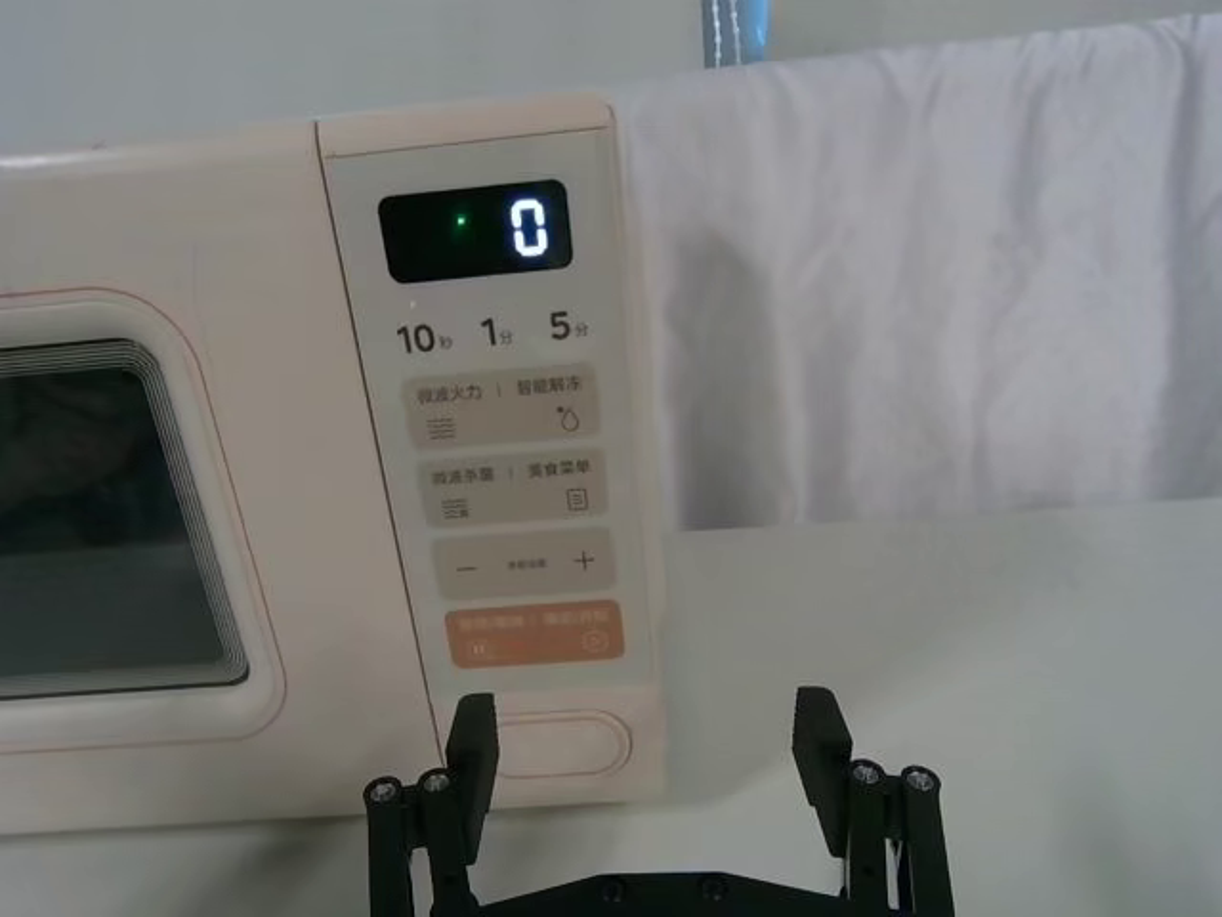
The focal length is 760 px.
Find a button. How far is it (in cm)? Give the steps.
Position in the image: (569, 558)
Edge pixels: (436, 571), (612, 557)
Size in the image = sqrt((612 - 436)**2 + (571 - 557)**2) = 177 px
Physical size ~ 5.7 cm
Distance from the camera = focal length * physical size / size in the image = 760 * 5.7 / 177 = 24.5 cm
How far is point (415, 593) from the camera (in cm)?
24.8
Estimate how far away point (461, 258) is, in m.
0.211
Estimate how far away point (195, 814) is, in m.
0.284
